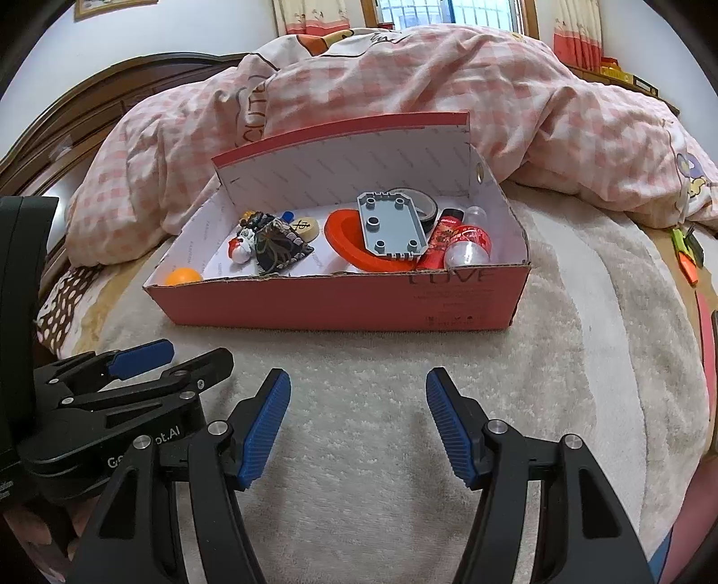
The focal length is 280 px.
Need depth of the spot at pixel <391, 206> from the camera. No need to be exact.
approx. 21 centimetres
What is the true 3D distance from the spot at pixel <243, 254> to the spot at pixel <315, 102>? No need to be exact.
approx. 17 centimetres
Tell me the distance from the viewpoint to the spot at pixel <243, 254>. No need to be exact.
approx. 24 centimetres
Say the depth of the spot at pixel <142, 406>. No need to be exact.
approx. 7 centimetres
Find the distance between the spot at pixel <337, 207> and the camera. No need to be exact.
approx. 28 centimetres
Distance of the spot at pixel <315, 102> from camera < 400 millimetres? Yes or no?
yes
